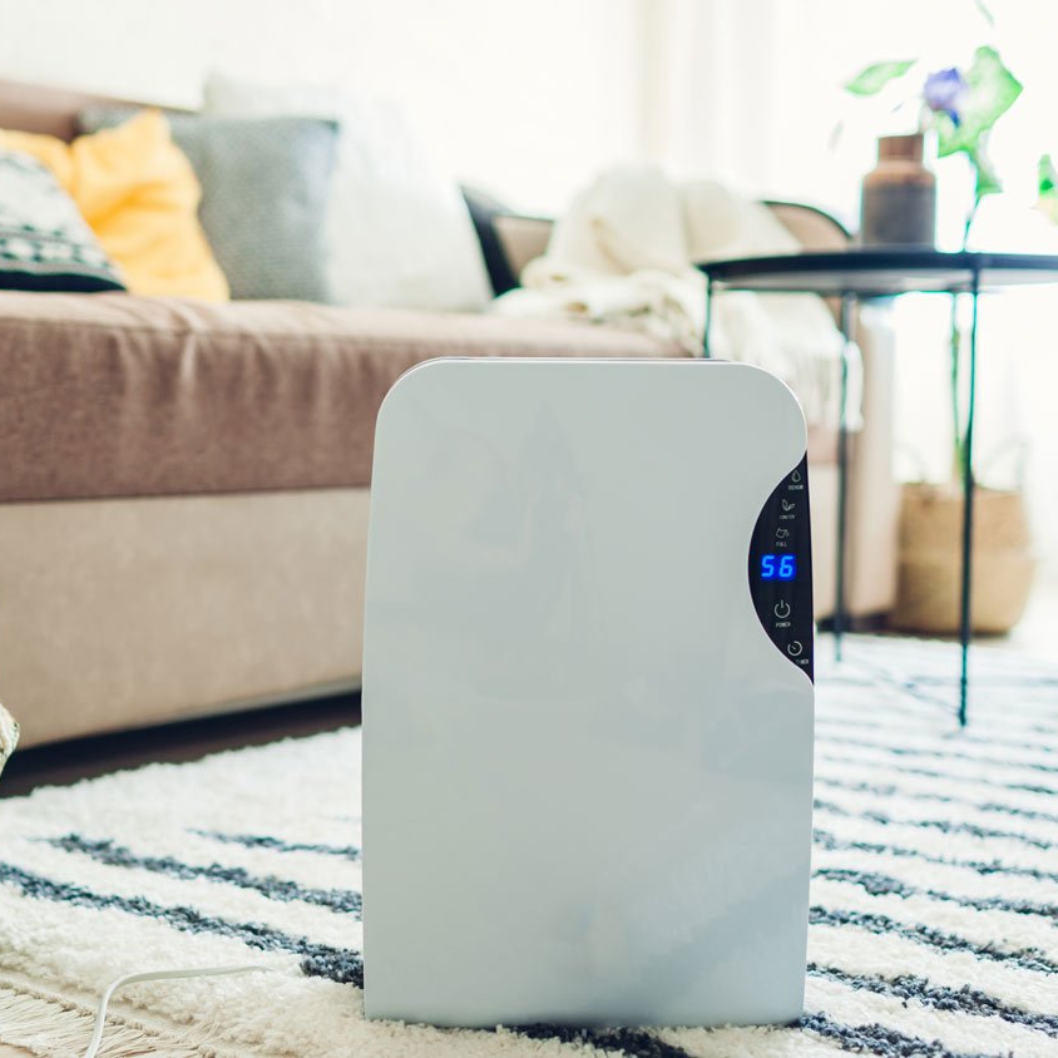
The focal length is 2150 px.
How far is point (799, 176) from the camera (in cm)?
378.1
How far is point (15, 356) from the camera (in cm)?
187.4
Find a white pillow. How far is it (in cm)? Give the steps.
Location: (376, 202)
Edge pixels: (218, 74), (470, 311)
Apparent size = sqrt((470 - 218)**2 + (311 - 74)**2) = 346 px
Actual size ~ 45.2 cm
Depth = focal length * actual size / apparent size = 2150 * 45.2 / 346 = 280.9 cm
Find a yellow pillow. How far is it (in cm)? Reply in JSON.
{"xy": [125, 198], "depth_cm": 255.8}
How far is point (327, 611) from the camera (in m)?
2.14
